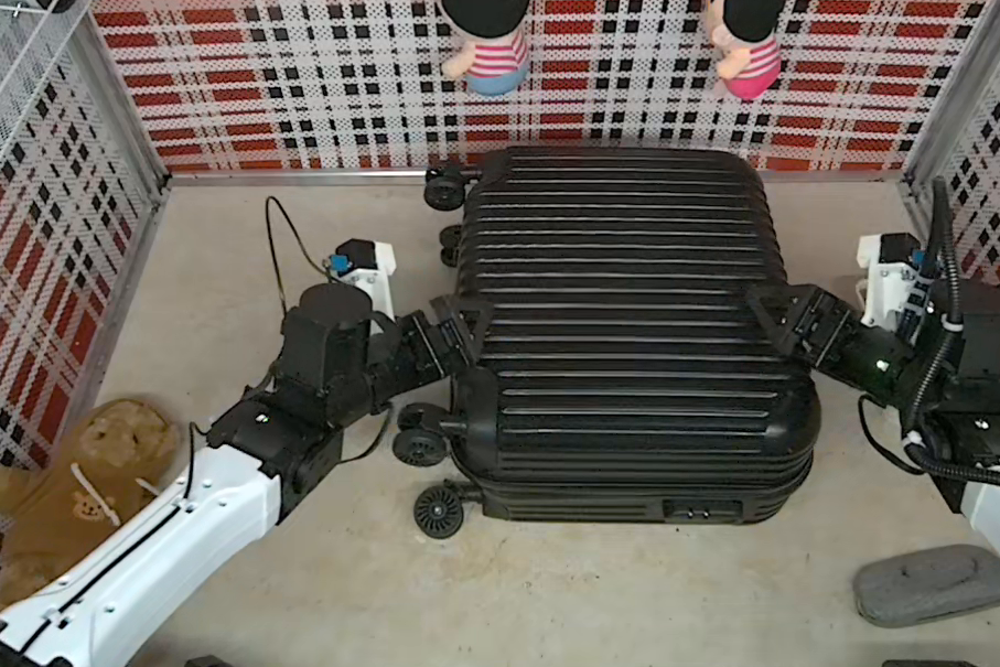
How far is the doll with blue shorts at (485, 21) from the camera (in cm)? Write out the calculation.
Physical size ≈ 9.8 cm
Edges: (444, 21), (526, 21)
Apparent size = 526 - 444 = 82 px
Focal length ≈ 810 px
Distance = focal length · physical size / apparent size = 810 · 9.8 / 82 = 96.8 cm
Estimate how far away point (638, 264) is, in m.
0.864
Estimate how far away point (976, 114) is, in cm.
114.2
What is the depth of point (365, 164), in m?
1.292
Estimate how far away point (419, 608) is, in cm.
84.9
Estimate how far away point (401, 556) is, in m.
0.875
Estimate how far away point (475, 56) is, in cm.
99.7
